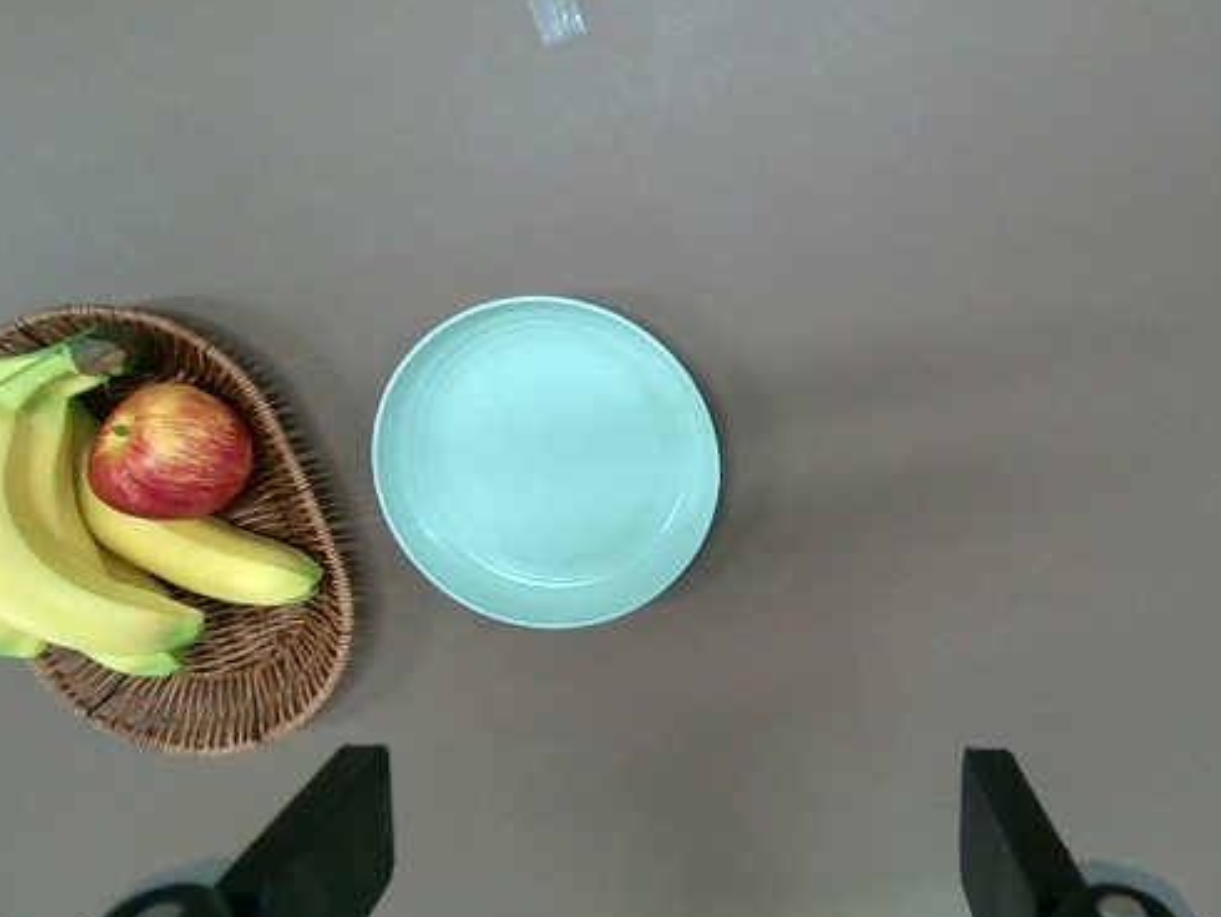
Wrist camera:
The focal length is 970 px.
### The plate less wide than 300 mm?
yes

